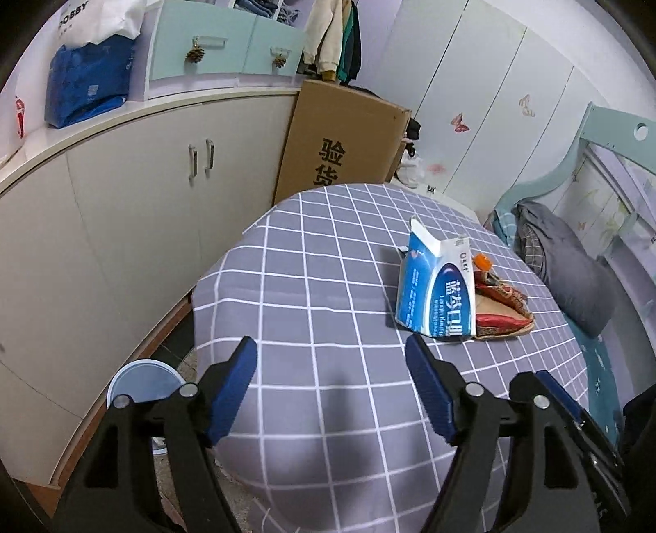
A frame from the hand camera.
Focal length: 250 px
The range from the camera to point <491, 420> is 0.055 m.
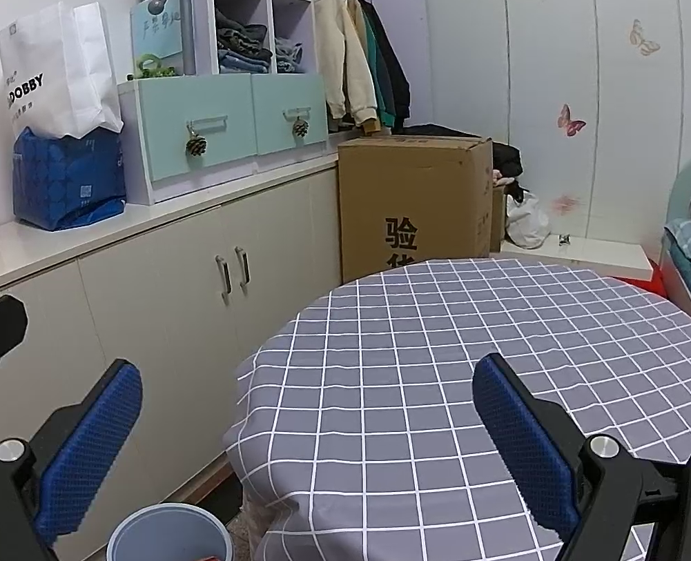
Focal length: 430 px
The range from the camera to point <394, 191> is 1.276 m.
